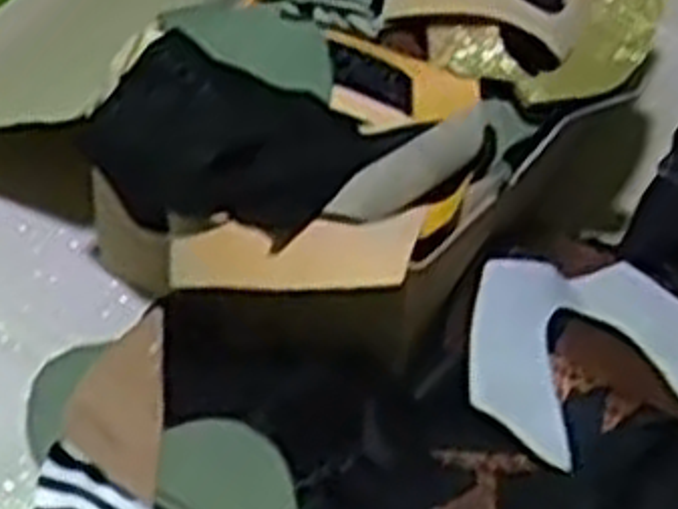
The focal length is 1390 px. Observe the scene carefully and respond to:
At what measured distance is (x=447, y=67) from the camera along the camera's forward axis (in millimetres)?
747

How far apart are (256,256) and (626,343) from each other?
215mm

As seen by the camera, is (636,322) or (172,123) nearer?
(172,123)

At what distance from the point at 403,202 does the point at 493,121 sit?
3.28 inches

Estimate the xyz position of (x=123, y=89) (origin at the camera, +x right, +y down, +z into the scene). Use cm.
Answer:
(-10.8, -8.3, 69.8)

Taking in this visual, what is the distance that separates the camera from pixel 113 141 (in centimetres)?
67.5

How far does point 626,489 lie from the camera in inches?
27.11

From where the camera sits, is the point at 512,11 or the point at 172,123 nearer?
the point at 172,123

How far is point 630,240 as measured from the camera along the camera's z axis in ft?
2.683

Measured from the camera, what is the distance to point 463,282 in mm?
707

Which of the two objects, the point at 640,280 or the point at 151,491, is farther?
the point at 640,280

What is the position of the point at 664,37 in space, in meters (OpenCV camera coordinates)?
(0.207, -0.138, 0.898)

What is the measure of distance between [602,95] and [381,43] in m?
0.119

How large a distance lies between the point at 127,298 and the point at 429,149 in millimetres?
196

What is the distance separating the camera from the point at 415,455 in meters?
0.692

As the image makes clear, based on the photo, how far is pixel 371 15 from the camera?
753mm

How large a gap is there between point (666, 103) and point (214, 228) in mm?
363

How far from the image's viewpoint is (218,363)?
71.1 cm

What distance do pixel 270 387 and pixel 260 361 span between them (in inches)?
0.61

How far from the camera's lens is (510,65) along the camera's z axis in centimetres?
74.9

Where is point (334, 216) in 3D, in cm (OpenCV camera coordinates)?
(-0.2, -1.8, 65.9)
